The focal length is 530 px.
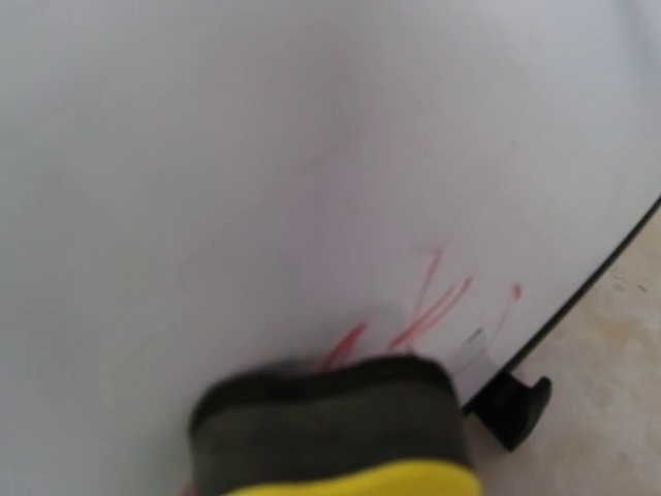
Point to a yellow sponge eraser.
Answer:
(331, 439)

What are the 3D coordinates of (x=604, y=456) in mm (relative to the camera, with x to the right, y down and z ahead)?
(99, 74, 167)

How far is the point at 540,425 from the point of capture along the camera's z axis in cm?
17.0

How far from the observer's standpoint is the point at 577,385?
7.04 inches

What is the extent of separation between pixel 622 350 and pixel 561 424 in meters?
0.043

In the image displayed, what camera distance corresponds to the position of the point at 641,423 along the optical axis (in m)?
0.175

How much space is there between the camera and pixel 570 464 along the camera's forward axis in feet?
0.539

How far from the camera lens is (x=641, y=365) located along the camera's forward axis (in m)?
0.187

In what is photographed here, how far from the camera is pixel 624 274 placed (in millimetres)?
206

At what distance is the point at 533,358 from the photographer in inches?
7.14

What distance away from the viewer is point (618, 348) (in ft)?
0.619

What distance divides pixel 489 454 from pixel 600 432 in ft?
0.151

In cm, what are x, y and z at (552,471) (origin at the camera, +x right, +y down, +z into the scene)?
(7.7, 7.6, 16.2)

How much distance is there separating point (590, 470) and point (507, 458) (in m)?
0.033

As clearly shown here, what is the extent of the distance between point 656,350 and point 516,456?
3.16 inches
